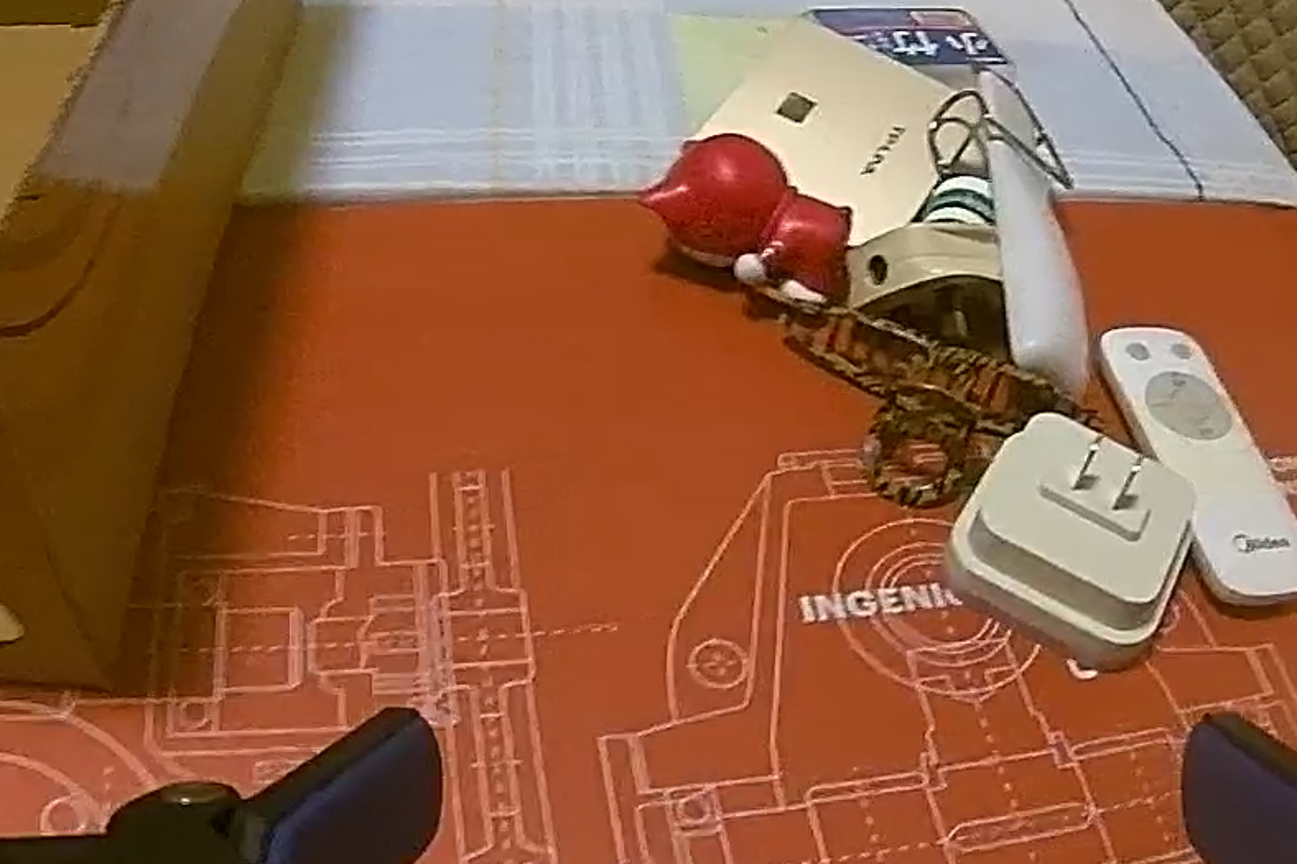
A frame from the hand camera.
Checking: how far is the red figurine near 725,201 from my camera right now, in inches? Around 15.8 inches
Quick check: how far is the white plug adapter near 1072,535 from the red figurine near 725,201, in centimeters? Around 16.0 centimeters
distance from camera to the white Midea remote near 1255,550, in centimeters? Around 36.1 centimeters
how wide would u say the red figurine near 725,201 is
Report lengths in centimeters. Around 3.6 centimeters
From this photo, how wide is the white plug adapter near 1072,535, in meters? Around 0.062 meters
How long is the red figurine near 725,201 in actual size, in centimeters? Around 7.2 centimeters
